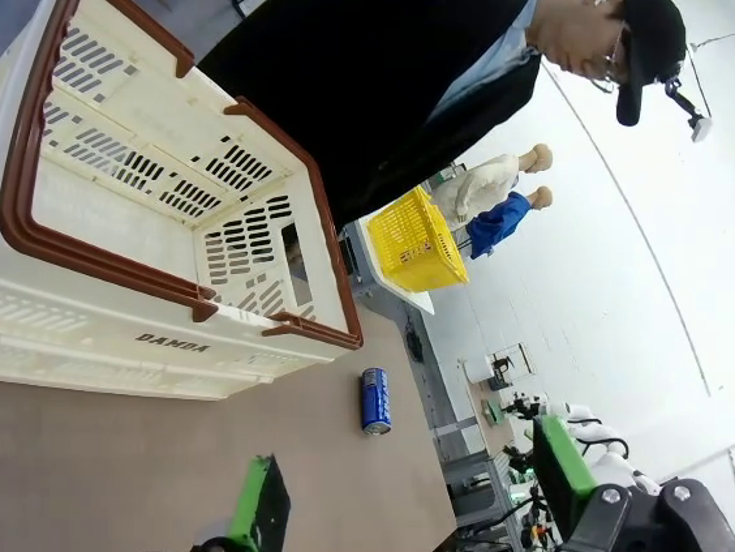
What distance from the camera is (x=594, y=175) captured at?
426.6 centimetres

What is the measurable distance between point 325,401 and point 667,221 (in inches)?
168.22

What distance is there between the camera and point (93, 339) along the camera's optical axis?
29.1 centimetres

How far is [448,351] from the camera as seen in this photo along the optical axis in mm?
4699

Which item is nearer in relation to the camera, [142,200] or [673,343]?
[142,200]

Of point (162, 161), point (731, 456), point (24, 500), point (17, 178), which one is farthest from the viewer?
point (731, 456)

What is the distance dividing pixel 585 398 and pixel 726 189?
2465 mm

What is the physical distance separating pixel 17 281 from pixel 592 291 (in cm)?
452.4

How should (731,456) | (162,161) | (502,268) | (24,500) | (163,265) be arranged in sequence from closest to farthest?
(24,500) → (162,161) → (163,265) → (731,456) → (502,268)

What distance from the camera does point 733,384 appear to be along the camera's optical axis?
323.0 cm

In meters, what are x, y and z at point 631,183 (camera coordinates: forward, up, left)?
(4.063, 0.931, -2.568)

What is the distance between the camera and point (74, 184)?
0.449 metres

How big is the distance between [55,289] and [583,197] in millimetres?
4747

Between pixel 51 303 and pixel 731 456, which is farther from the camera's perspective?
pixel 731 456

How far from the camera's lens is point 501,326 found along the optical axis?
4.470 metres

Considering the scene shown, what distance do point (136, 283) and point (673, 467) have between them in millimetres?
4516

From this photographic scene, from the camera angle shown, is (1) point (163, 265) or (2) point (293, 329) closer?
(2) point (293, 329)

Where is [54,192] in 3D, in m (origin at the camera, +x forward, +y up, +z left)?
(0.418, 0.091, 0.332)

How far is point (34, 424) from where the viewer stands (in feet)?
1.027

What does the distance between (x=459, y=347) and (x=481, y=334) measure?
0.878 ft

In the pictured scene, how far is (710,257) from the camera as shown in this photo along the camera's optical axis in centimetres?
355.4

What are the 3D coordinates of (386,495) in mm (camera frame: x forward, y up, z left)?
(836, -418, -34)

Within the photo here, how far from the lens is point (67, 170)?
1.452 ft
